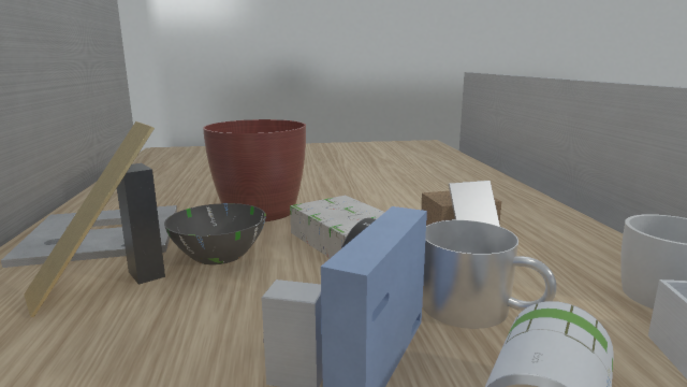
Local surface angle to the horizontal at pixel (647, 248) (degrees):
89°
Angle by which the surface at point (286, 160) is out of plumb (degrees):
6°
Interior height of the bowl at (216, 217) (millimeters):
50 mm
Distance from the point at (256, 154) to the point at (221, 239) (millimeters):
181 mm
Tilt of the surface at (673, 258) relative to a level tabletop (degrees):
88°
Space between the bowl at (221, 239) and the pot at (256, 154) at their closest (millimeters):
49 mm
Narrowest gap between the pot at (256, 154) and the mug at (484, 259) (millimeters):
297 mm
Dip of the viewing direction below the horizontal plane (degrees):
16°
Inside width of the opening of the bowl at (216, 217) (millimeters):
127 mm
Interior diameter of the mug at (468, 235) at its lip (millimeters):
94 mm
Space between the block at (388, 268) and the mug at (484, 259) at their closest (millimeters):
13 mm
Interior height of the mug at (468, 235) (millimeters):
71 mm
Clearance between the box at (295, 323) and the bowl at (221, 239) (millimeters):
196 mm
